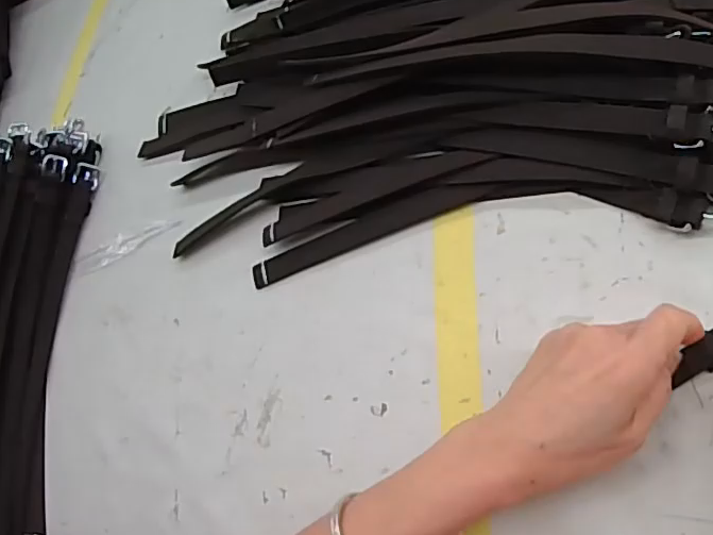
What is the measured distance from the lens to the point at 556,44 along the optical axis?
1.118 feet

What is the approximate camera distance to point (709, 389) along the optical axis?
0.296 metres

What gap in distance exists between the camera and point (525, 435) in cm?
26.7

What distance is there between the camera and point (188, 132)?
0.466 meters

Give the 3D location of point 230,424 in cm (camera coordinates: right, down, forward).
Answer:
(-8.2, 9.2, 39.0)

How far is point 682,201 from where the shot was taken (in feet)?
1.037

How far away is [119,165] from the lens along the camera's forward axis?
485 mm

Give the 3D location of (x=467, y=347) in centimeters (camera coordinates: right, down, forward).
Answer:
(6.1, 4.4, 35.4)

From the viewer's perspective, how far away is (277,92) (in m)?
0.416

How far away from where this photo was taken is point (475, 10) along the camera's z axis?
36.8cm

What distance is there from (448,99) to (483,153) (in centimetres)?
3.8

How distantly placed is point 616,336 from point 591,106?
141mm

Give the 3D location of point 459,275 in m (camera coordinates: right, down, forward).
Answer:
(0.058, 0.004, 0.365)

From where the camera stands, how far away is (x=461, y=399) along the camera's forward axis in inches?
13.60

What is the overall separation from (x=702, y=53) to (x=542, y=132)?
101mm
